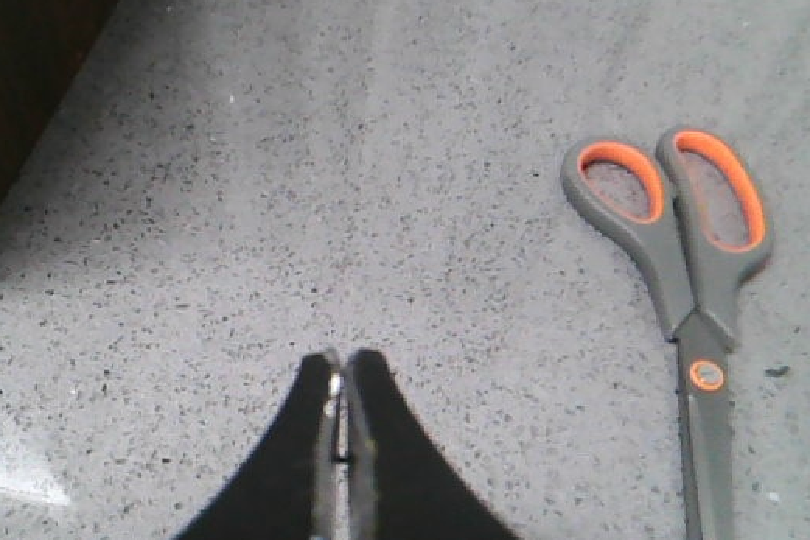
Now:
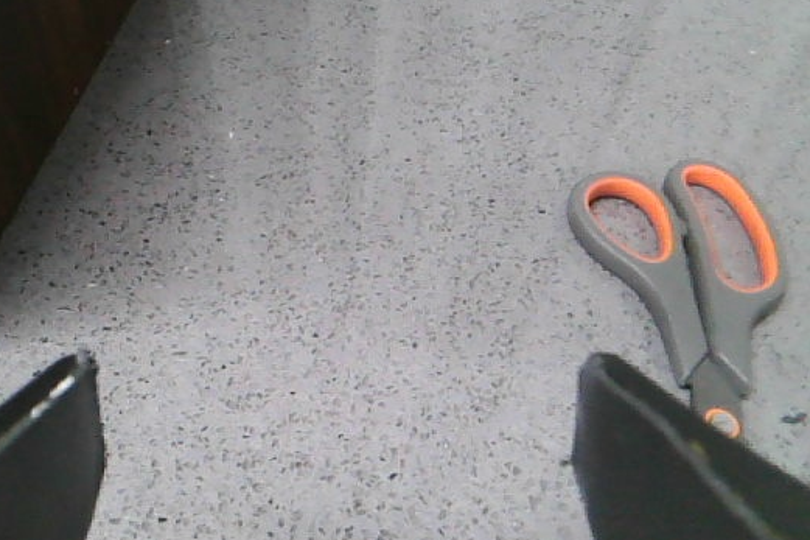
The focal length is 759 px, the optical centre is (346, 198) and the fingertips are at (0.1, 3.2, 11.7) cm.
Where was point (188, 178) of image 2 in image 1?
[190, 140]
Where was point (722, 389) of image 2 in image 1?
[708, 343]
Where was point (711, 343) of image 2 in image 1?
[698, 299]
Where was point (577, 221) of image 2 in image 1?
[570, 184]
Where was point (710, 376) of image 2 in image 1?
[696, 331]
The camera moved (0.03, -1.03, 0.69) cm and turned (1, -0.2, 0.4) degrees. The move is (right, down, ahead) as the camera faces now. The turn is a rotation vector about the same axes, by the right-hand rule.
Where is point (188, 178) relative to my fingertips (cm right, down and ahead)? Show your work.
Match in image 1: (190, 140)
Lens distortion: small
With the camera's turn undone = (190, 140) rotated by (-1, 0.2, -0.4) degrees = (193, 154)
Parallax in y = 154 - 178 = -24 px
Pixels from centre = 154 - 198 = -44 px
Depth = (focal length * move down - pixels from centre * move ahead) / parallax = (759 * (-1.03) - (-44) * 0.69) / (-24) = (-781.77 - (-30.36)) / (-24) = -751.41 / (-24) = 31.3 cm
Right of the camera = (x - centre x) * depth / focal length = (188 - 346) * 31.3 / 759 = -6.5 cm
Down from the camera = (y - centre y) * depth / focal length = (178 - 198) * 31.3 / 759 = -0.8 cm
Offset = (right, down, depth) - fingertips = (-6.5, -0.8, 31.3) - (0.1, 3.2, 11.7) = (-6.6, -4.0, 19.6) cm
If I closed now, would that point be between the fingertips? no
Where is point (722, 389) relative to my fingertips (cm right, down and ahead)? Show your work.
Match in image 1: (708, 343)
Lens distortion: small
With the camera's turn undone = (708, 343) rotated by (-1, 0.2, -0.4) degrees = (714, 354)
Parallax in y = 354 - 389 = -35 px
Pixels from centre = 354 - 198 = 156 px
Depth = (focal length * move down - pixels from centre * move ahead) / parallax = (759 * (-1.03) - 156 * 0.69) / (-35) = (-781.77 - 107.64) / (-35) = -889.41 / (-35) = 25.4 cm
Right of the camera ≈ 12.4 cm
Down from the camera ≈ 6.3 cm
Offset = (right, down, depth) - fingertips = (12.4, 6.3, 25.4) - (0.1, 3.2, 11.7) = (12.3, 3.1, 13.7) cm
If I closed now, would that point be between the fingertips? no
